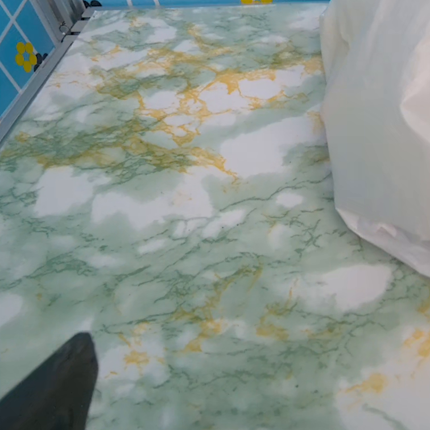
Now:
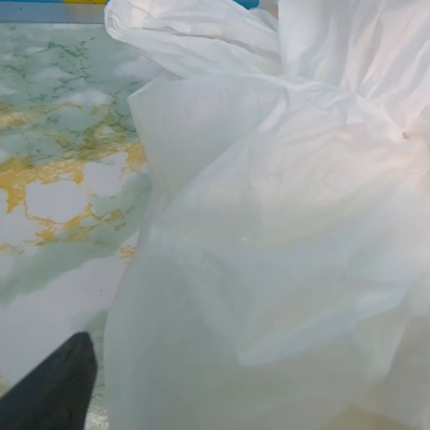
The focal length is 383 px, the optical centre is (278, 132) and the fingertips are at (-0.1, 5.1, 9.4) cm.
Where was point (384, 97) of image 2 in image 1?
out of view
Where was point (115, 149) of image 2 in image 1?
[294, 63]
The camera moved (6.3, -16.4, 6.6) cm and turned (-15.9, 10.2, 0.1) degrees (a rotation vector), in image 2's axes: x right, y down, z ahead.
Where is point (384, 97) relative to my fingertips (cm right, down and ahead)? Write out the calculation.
In image 1: out of view, so can't triangulate
Depth by eye ~ 14.5 cm
Right of the camera = (x - centre x) * depth / focal length = (384 - 278) * 14.5 / 383 = 4.0 cm
Down from the camera = (y - centre y) * depth / focal length = (97 - 132) * 14.5 / 383 = -1.3 cm
Offset = (right, down, depth) - fingertips = (4.0, -1.3, 14.5) - (-0.1, 5.1, 9.4) = (4.1, -6.4, 5.1) cm
Between the fingers? no
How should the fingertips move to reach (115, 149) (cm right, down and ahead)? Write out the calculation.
In image 1: (294, 63)
Lens distortion: small
With the camera's turn undone = (294, 63) rotated by (15.9, -10.2, -0.1) degrees = (223, -57)
Parallax in y = -57 - 149 = -206 px
Pixels from centre = -57 - 132 = -189 px
Depth = (focal length * move down - pixels from centre * move ahead) / parallax = (383 * (-16.4) - (-189) * 6.6) / (-206) = (-6281.2 - (-1247.4)) / (-206) = -5033.8 / (-206) = 24.4 cm
Right of the camera = (x - centre x) * depth / focal length = (115 - 278) * 24.4 / 383 = -10.4 cm
Down from the camera = (y - centre y) * depth / focal length = (149 - 132) * 24.4 / 383 = 1.1 cm
Offset = (right, down, depth) - fingertips = (-10.4, 1.1, 24.4) - (-0.1, 5.1, 9.4) = (-10.3, -4.0, 15.0) cm
Between the fingers? no
